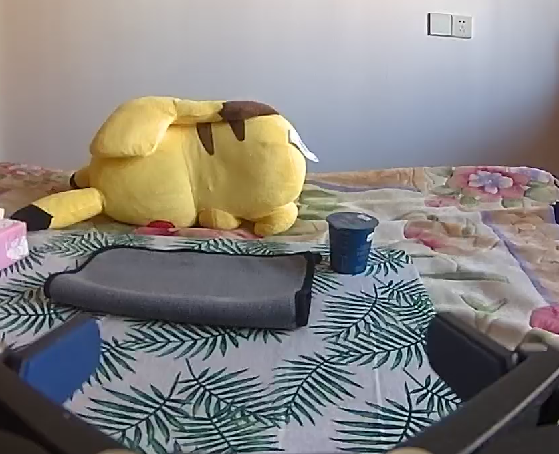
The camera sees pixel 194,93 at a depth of 178.6 centimeters.
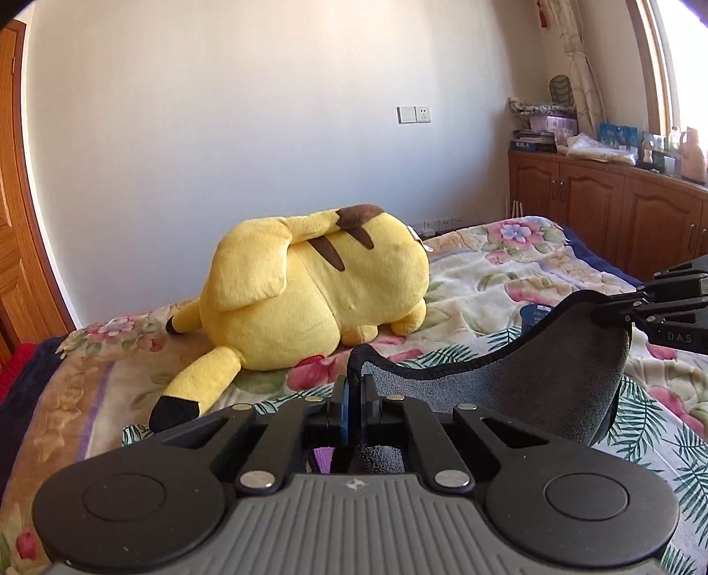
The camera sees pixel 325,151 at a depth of 133.7 centimeters.
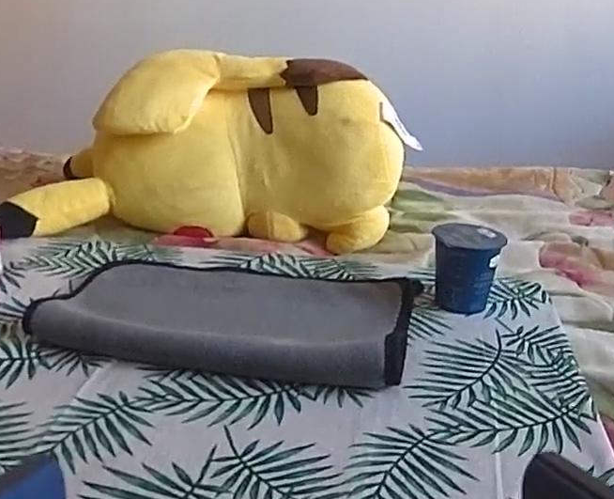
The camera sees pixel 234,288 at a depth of 61.6 centimeters.
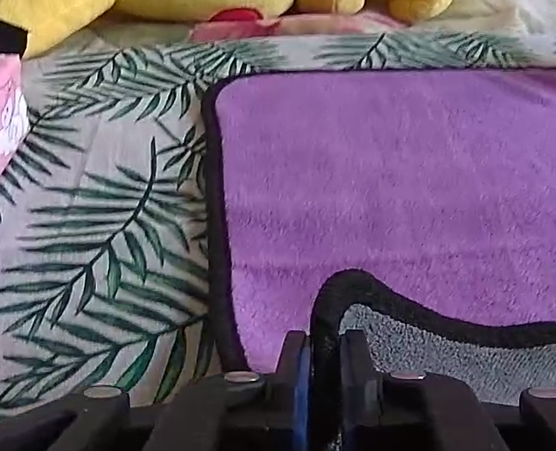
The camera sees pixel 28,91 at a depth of 38.6 centimeters.
